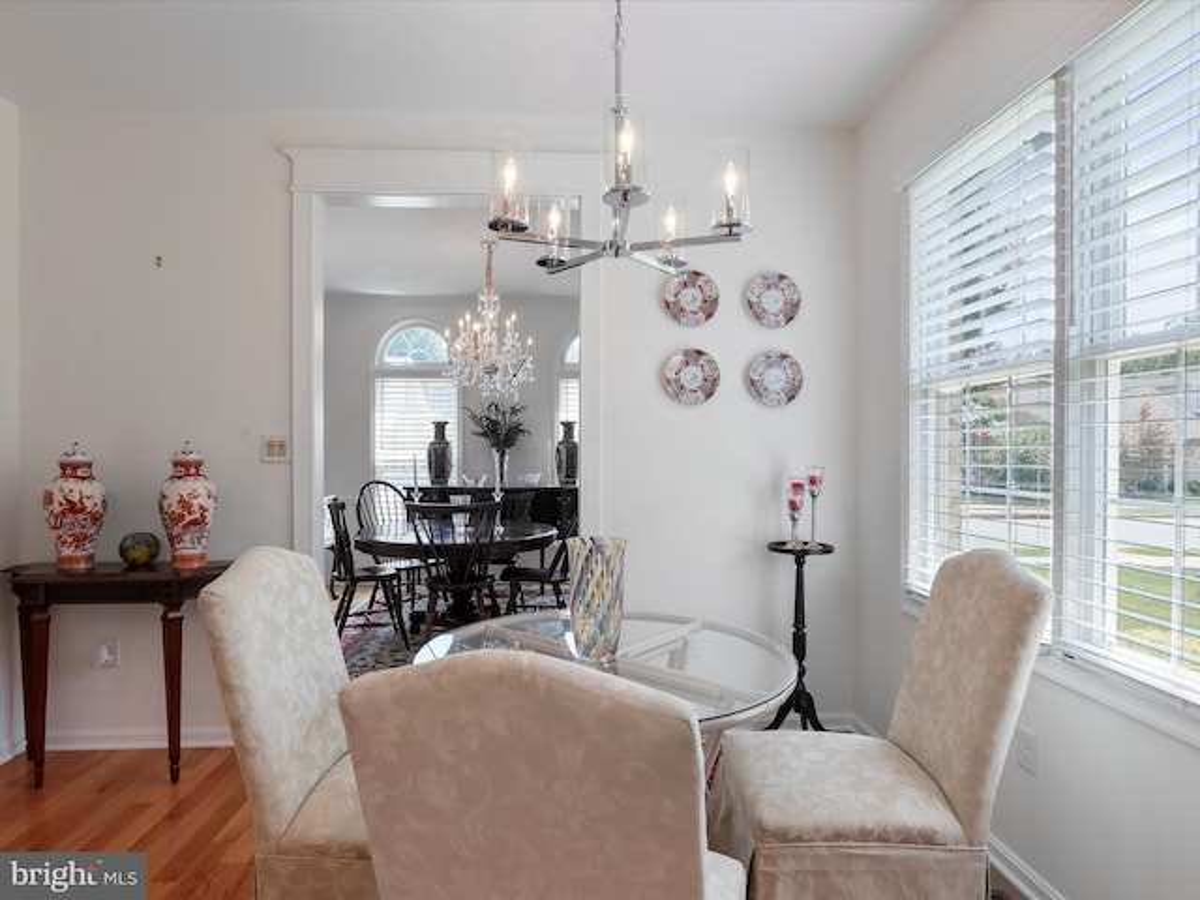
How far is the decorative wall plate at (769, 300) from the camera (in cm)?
307.4
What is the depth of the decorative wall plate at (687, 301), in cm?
304.7
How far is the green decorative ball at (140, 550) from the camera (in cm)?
278.1
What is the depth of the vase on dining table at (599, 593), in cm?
181.2
